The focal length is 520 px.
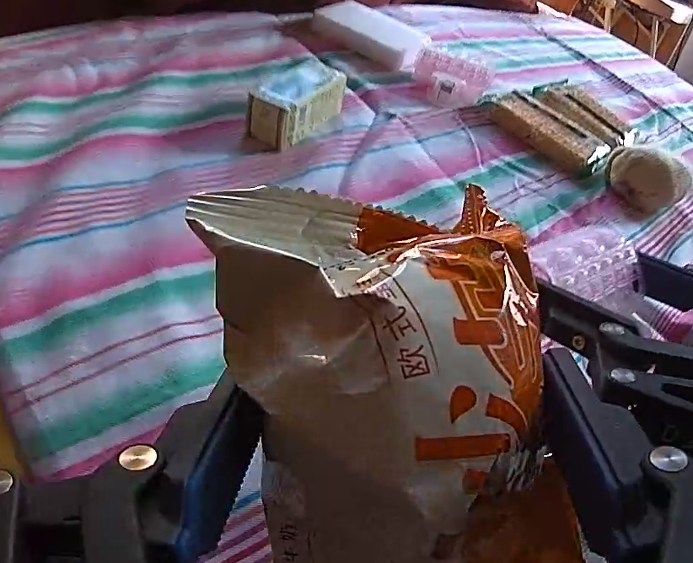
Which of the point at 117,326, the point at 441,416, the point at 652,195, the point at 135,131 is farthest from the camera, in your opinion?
the point at 652,195

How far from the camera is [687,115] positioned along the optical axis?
505 mm

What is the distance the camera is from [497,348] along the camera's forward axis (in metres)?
0.092

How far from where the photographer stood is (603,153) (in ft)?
1.197

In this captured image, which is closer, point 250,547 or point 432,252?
point 432,252

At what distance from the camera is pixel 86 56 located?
1.132 ft

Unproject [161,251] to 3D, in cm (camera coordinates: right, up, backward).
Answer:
(-8.9, 1.2, -23.7)

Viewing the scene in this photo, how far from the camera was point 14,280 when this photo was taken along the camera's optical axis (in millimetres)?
202

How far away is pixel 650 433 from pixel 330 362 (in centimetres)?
9.5

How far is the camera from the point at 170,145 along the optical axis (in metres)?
0.297

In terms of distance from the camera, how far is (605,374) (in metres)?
0.133

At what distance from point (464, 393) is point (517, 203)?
0.254m

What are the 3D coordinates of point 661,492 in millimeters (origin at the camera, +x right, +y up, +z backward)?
(48, -35, -66)

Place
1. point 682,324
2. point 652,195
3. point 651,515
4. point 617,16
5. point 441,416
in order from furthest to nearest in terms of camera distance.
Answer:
point 617,16
point 652,195
point 682,324
point 441,416
point 651,515

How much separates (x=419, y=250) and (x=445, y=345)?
0.020 m

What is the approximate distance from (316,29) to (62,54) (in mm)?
231

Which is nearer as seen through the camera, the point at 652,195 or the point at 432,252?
the point at 432,252

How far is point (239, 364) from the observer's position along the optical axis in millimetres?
103

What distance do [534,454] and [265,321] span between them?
0.060 m

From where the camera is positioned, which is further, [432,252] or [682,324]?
[682,324]

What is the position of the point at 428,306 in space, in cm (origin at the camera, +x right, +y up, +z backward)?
(1.4, -0.4, -9.0)

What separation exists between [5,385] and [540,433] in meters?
0.190

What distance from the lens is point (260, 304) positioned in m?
0.102
